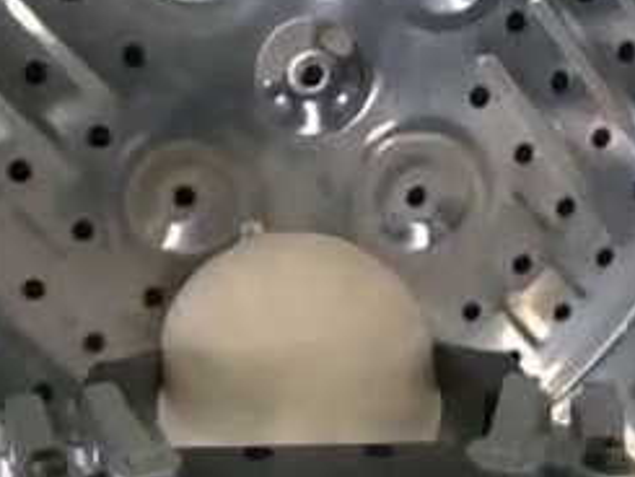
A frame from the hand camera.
The perforated tray located at <301, 84> and point <605, 244> are 11.6 centimetres apart.
Point <462, 68> and point <426, 260> are 6.0 centimetres apart.
Point <177, 117> and point <566, 473> are 13.8 centimetres apart.
Point <206, 400> and point <94, 465> are 7.3 centimetres apart.
